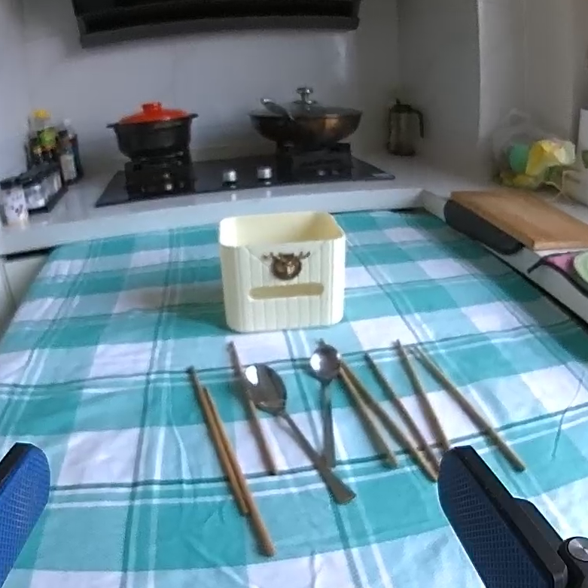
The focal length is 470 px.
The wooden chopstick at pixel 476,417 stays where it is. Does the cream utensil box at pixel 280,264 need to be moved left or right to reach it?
right

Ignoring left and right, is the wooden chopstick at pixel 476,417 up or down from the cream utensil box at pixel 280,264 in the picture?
down

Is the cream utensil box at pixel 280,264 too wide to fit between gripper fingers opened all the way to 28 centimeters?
No

